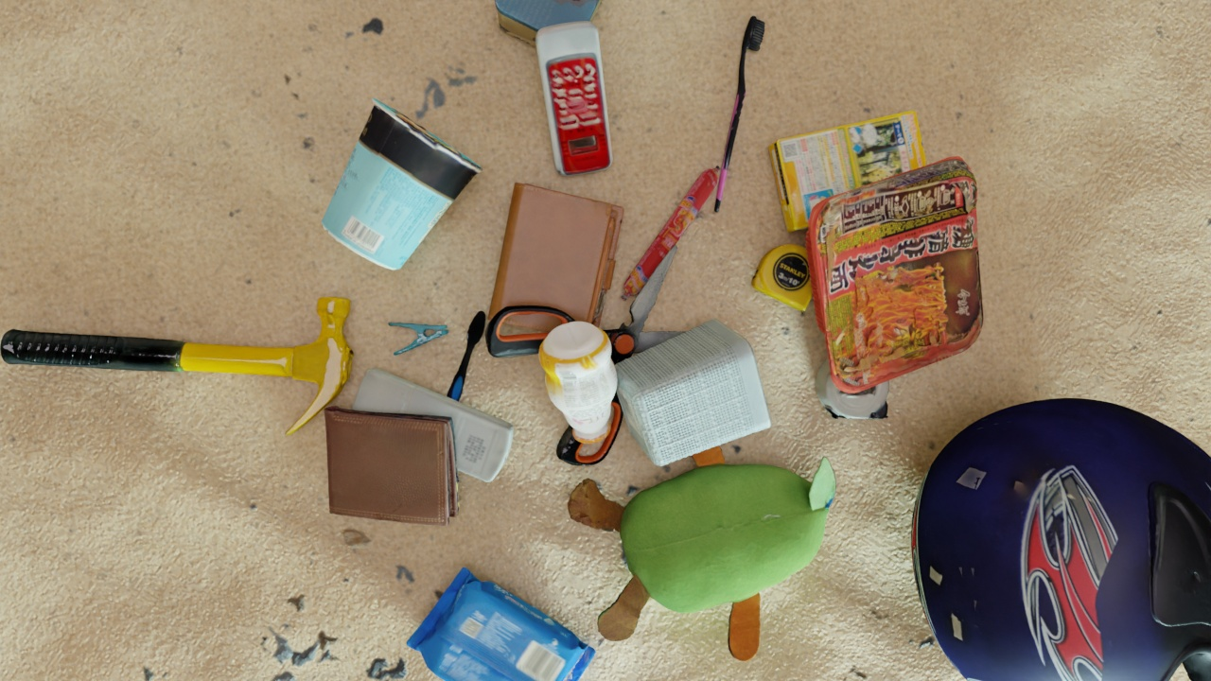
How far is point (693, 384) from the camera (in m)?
0.73
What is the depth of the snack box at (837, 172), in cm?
82.8
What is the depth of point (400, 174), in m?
0.71
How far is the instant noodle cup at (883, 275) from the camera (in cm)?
78.7
